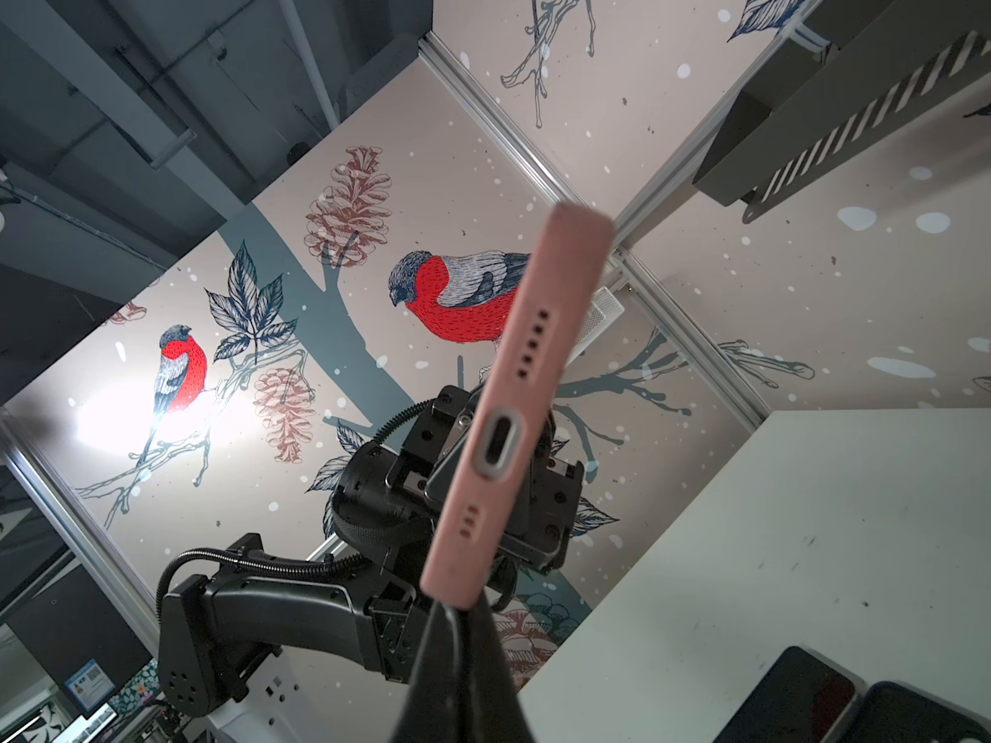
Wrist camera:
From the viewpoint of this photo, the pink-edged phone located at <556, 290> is 2.5 in away.
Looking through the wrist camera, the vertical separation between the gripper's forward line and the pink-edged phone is 2.7 in up.
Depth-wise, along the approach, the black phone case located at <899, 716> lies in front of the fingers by 4.1 in.
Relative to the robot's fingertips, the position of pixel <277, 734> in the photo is lower.
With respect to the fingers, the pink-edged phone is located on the right.
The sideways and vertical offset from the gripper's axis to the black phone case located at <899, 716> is 13.0 in right and 10.8 in down.
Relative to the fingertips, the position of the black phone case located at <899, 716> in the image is lower.
